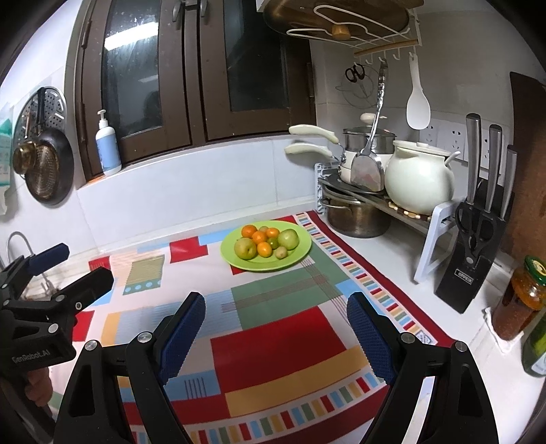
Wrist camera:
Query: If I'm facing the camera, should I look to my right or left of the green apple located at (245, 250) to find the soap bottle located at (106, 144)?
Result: right
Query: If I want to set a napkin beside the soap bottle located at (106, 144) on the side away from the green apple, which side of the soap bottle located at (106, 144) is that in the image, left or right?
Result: left
